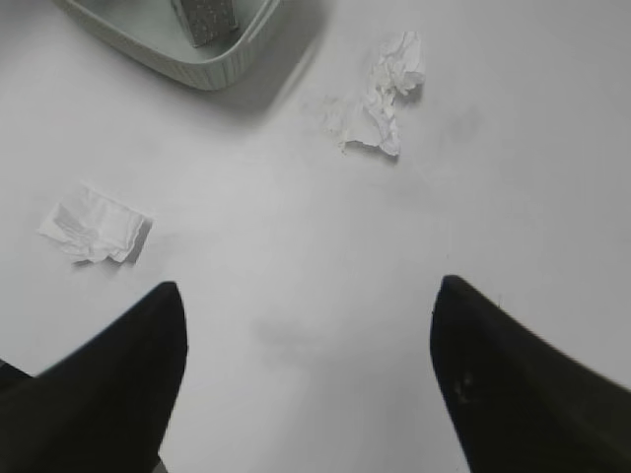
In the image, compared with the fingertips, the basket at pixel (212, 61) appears higher.
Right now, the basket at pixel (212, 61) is 0.226 m from the gripper tips.
